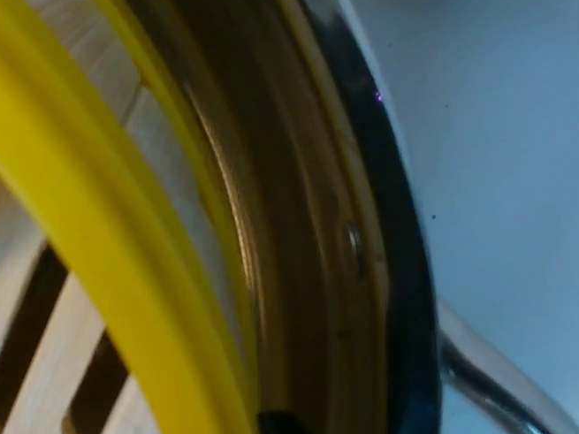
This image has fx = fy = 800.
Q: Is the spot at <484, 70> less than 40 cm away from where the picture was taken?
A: yes
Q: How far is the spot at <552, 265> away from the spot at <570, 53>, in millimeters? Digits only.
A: 46
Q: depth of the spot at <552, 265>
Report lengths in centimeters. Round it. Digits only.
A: 19
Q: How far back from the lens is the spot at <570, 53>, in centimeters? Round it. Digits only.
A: 18
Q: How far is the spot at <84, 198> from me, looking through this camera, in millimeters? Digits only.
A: 60
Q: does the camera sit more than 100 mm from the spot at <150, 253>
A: no
